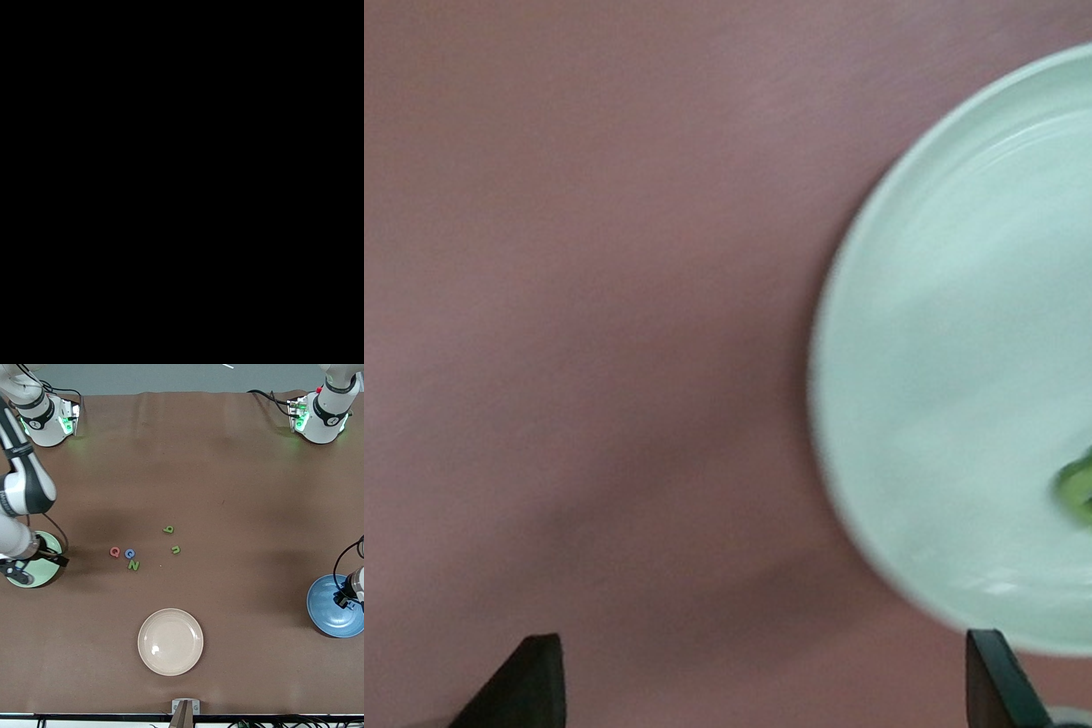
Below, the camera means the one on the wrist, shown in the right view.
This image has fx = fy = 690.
Give the horizontal offset in the image from the fingertips to the pale green plate seen at 948,322.
=> Right: 58 mm.
tcp to the pale green plate seen at 948,322 along the approach axis, how far
=> 75 mm.
Vertically, in the tool's frame, how far is it from the tool tip's line to the pale green plate seen at 948,322?
=> Up: 76 mm.
